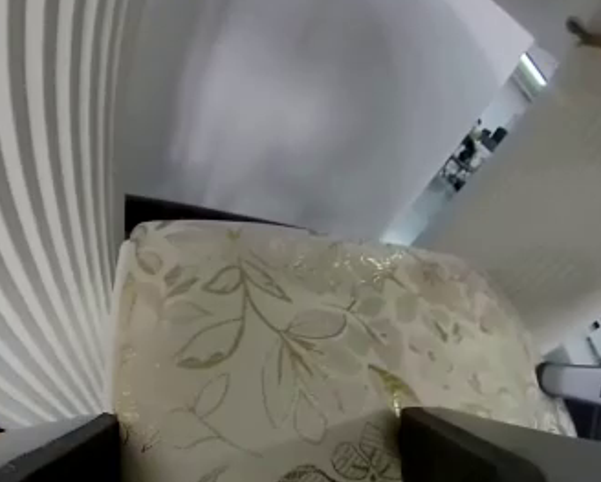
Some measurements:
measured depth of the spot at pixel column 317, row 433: 8.6 cm
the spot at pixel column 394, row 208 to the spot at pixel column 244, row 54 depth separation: 35.1 cm
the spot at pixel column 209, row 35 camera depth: 39.2 cm
